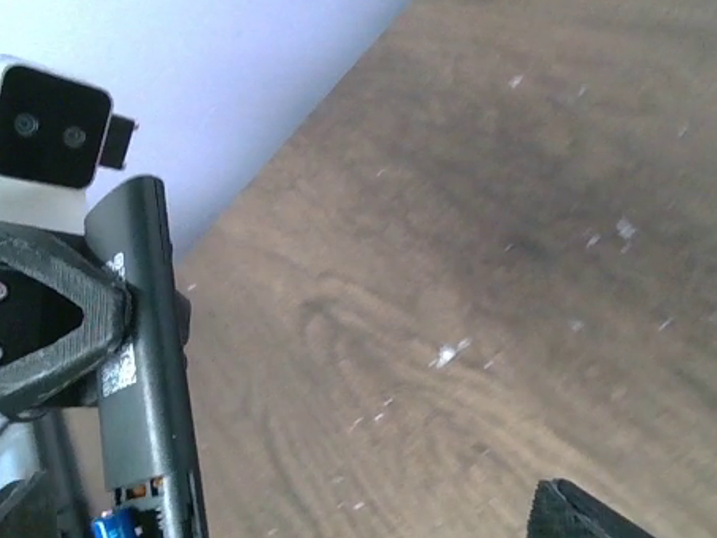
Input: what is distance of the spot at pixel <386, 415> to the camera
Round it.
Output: 43 cm
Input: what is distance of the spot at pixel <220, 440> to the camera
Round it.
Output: 50 cm
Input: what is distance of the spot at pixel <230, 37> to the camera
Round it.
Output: 67 cm
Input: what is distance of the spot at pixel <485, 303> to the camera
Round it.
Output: 43 cm
